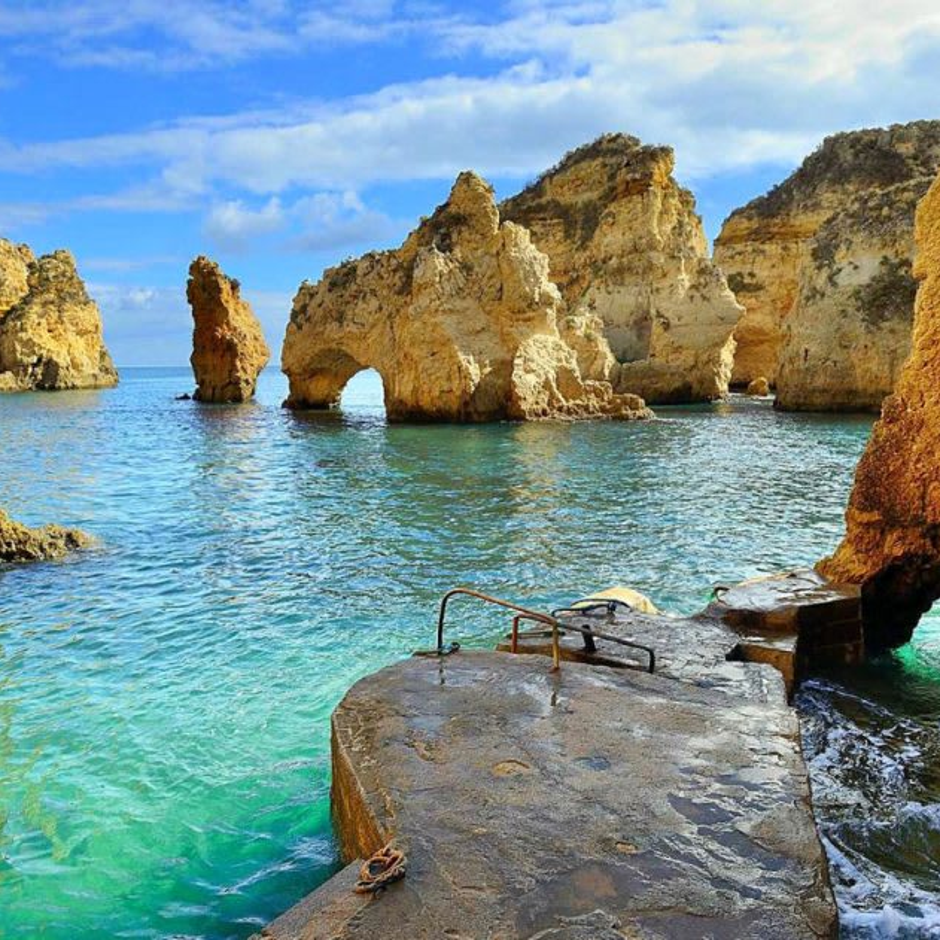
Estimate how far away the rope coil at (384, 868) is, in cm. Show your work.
Edges: (355, 886), (406, 858)
True span ≈ 22.1 cm
Span in the image = √((406 − 355)² + (886 − 858)²) = 58 px
Focal length ≈ 830 px
Distance from the camera = focal length × true span / span in the image = 830 × 22.1 / 58 = 316.3 cm
